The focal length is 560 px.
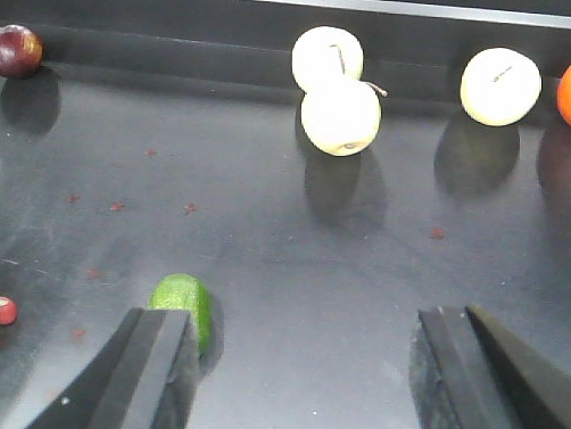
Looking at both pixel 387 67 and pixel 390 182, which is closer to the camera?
pixel 390 182

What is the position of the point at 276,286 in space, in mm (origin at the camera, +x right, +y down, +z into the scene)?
(-8, 65, 509)

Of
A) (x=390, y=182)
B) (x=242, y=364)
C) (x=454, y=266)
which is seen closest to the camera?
(x=242, y=364)

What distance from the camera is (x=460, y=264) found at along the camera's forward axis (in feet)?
1.702

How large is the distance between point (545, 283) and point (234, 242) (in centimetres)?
28.7

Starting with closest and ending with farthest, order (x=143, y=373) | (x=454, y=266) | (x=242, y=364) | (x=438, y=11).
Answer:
1. (x=143, y=373)
2. (x=242, y=364)
3. (x=454, y=266)
4. (x=438, y=11)

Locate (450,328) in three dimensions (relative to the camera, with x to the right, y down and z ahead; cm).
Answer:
(3.0, 2.1, 10.2)

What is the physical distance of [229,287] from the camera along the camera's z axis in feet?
1.673

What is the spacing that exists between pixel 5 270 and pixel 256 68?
0.364 meters

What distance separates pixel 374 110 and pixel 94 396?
51.3cm

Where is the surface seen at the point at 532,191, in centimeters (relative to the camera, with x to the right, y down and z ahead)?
(25.4, -2.3, 56.9)

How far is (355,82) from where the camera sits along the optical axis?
570 mm

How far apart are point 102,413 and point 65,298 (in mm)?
458

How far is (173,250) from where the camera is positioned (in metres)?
0.535

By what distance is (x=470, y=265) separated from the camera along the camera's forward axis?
517 mm

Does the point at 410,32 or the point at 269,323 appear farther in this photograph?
the point at 410,32

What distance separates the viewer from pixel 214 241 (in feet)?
1.774

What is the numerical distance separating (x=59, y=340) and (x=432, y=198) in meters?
0.370

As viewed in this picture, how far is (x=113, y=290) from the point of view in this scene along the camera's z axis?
0.510 metres

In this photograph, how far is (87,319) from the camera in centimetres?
49.3

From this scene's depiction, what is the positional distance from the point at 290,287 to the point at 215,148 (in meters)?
0.195

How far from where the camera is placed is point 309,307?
0.495 m

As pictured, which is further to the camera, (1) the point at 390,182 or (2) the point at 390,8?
(2) the point at 390,8
